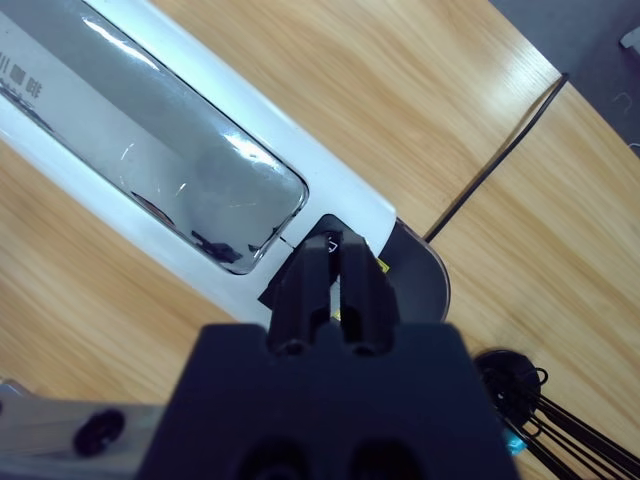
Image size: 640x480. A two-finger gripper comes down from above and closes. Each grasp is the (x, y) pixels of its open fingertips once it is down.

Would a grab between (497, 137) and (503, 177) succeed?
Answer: No

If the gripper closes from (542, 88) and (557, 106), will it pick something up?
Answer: No

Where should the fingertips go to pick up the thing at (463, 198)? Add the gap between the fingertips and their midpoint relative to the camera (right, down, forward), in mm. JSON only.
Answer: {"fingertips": [[487, 152], [504, 169]], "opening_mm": 29, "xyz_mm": [202, -112, 356]}

